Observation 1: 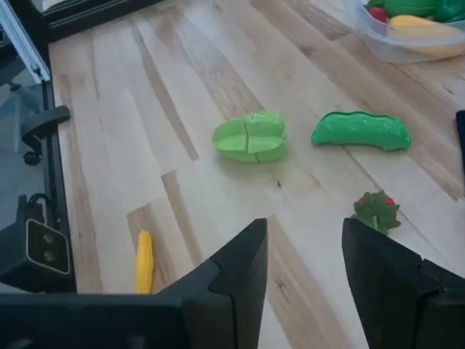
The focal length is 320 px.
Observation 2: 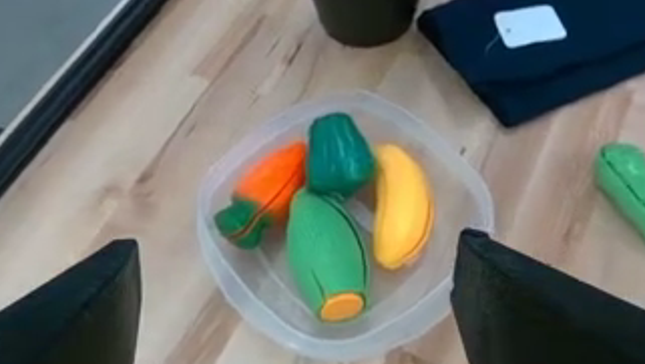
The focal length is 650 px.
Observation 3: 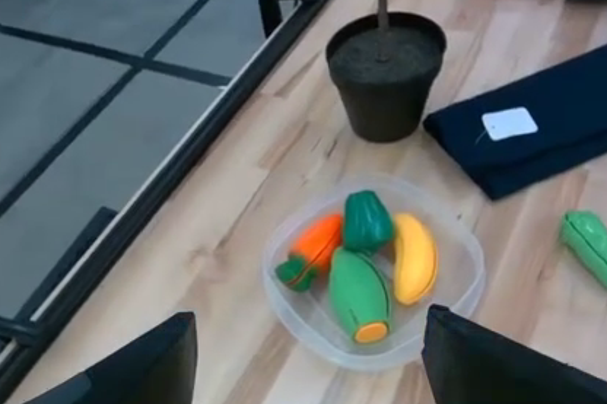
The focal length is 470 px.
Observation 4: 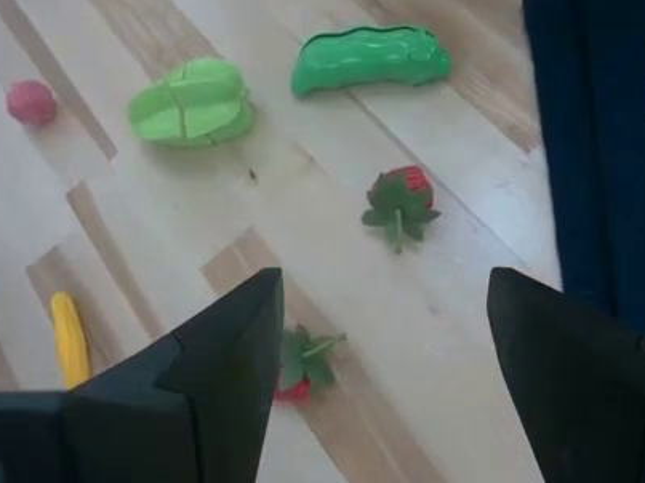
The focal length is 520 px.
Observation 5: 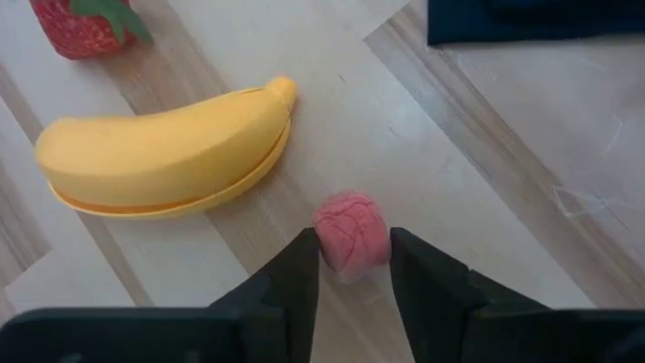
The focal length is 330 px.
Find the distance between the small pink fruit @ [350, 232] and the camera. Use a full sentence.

The camera depth at the small pink fruit @ [350, 232] is 0.100 metres.

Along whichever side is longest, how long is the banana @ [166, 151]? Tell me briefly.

Tip to tip, the banana @ [166, 151] measures about 0.080 metres.

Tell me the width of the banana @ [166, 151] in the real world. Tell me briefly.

The banana @ [166, 151] measures 0.030 metres across.

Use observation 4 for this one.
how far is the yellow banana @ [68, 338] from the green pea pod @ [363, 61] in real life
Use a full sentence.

The 3D distance between the green pea pod @ [363, 61] and the yellow banana @ [68, 338] comes to 0.224 metres.

